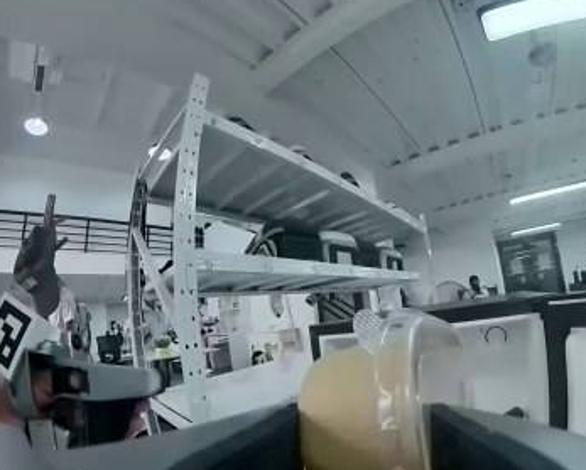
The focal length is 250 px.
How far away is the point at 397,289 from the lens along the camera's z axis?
2214 millimetres

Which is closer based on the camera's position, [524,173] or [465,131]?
[465,131]

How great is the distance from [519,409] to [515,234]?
4.879 m

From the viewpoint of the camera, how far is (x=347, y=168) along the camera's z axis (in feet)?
8.916

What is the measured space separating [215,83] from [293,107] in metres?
0.631

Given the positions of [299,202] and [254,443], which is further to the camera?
[299,202]

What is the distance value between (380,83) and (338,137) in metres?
0.713

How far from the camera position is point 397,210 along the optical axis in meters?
1.647

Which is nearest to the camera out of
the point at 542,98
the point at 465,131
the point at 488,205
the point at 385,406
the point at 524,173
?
the point at 385,406

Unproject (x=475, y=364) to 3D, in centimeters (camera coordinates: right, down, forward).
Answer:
(37.7, 27.0, 39.8)

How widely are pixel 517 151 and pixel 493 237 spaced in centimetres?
215.4

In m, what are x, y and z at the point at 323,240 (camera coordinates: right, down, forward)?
(0.148, 0.027, 1.271)

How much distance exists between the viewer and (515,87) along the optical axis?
154.2 cm

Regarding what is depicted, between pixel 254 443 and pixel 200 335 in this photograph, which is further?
pixel 200 335

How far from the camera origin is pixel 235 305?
5655mm

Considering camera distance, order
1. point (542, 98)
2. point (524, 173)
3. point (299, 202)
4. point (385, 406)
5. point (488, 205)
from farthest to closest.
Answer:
point (488, 205)
point (524, 173)
point (542, 98)
point (299, 202)
point (385, 406)

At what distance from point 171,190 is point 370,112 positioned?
5.904ft

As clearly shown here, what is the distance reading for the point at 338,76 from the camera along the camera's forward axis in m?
1.804

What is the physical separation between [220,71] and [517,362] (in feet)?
6.733

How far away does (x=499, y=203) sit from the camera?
356.1 centimetres

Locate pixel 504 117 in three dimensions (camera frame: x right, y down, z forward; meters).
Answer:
(1.976, -1.297, 1.925)

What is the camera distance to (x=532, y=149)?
86.56 inches

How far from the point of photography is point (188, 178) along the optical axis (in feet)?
2.225
